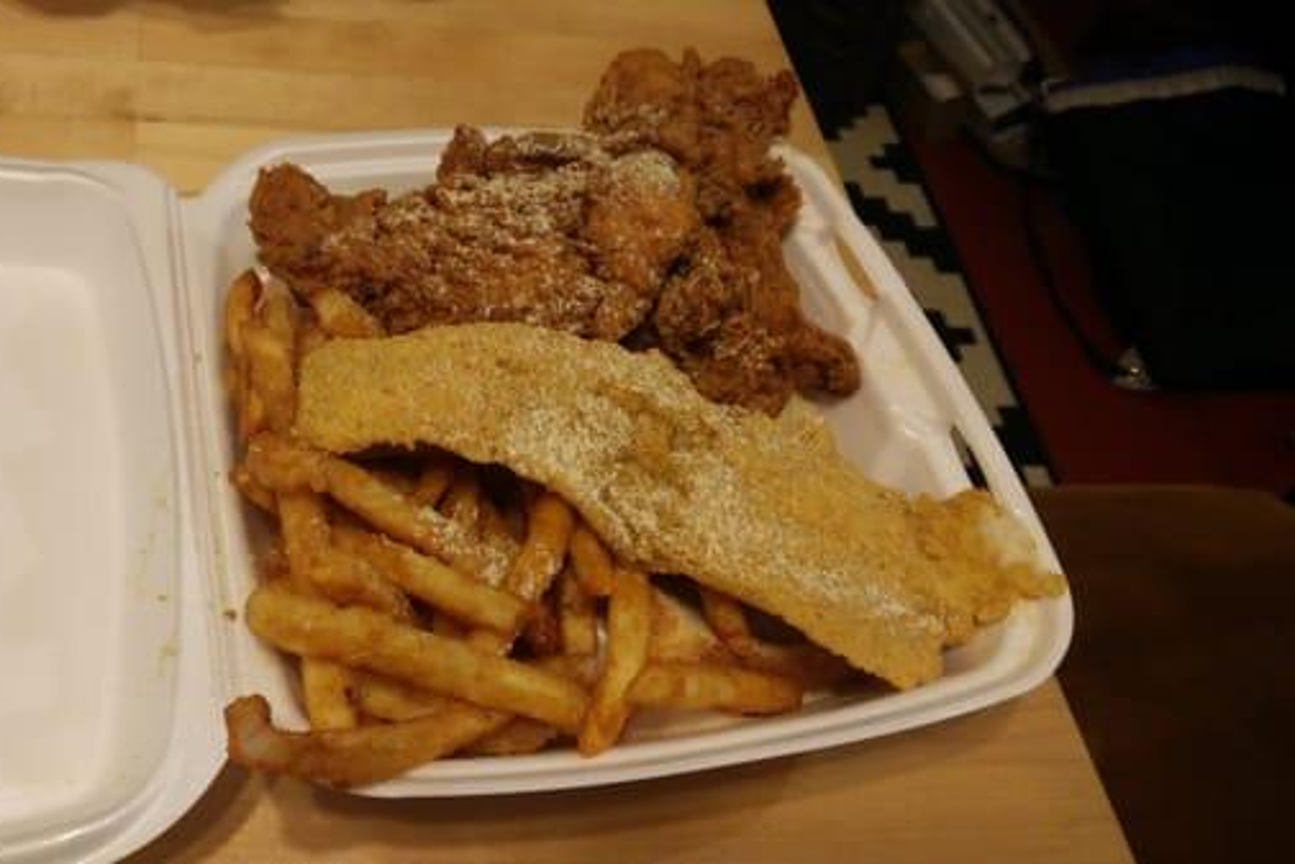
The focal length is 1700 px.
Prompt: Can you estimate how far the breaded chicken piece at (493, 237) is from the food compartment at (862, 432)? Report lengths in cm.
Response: 12 cm

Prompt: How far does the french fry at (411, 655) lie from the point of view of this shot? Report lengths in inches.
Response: 15 in

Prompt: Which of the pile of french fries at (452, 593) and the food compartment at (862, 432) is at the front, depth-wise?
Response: The pile of french fries

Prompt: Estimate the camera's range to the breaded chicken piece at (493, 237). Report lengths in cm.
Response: 46 cm

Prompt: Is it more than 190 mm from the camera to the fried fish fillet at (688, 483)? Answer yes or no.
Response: Yes

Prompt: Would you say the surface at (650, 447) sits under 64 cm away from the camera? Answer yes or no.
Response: Yes

